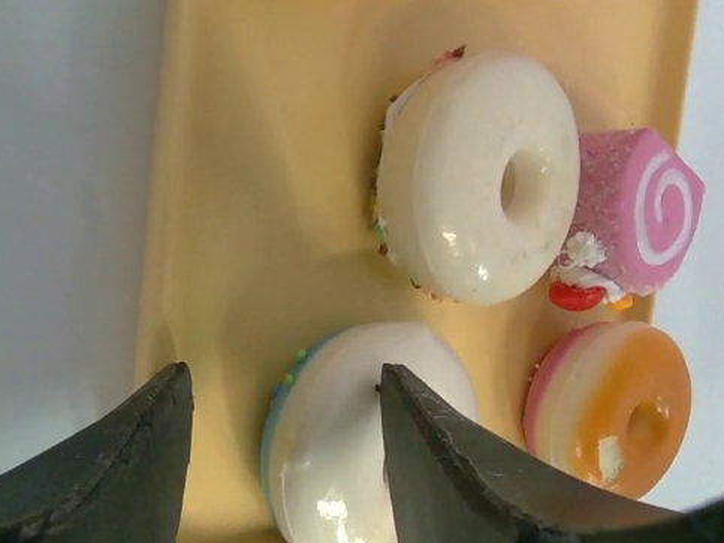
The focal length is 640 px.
sideways offset of the white donut at (x=480, y=120) from fingertips: 49 mm right
the orange tray at (x=295, y=51) lateral offset from jaws: 3 mm right
